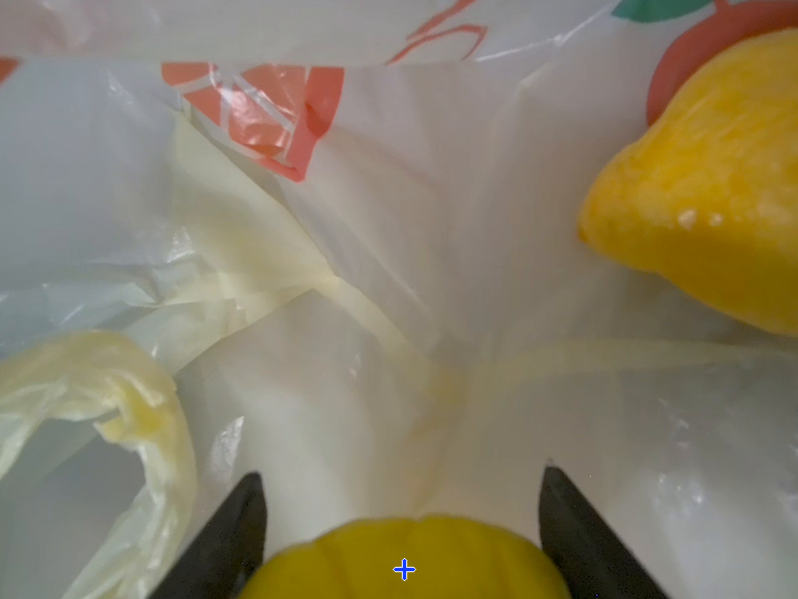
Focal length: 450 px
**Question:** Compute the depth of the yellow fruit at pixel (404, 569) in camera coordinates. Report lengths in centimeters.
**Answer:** 7.2

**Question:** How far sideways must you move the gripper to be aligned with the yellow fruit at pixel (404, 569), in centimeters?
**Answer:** right by 0.2

